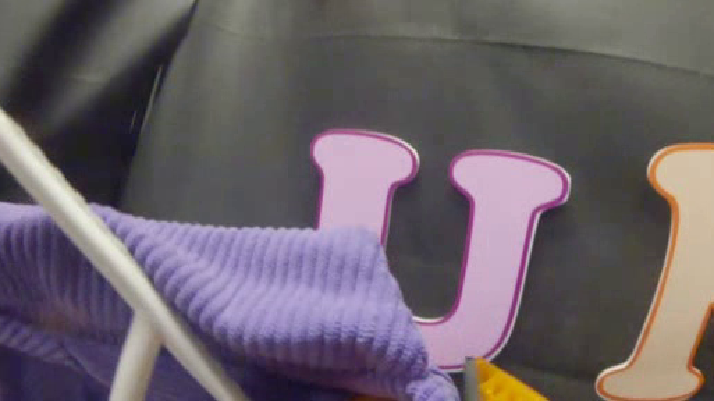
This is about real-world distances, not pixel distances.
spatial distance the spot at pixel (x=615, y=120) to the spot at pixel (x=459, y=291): 24.8cm
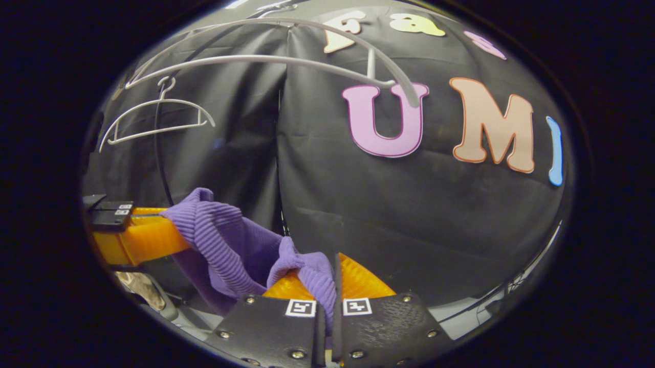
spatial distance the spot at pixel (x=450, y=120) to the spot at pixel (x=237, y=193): 80.5cm
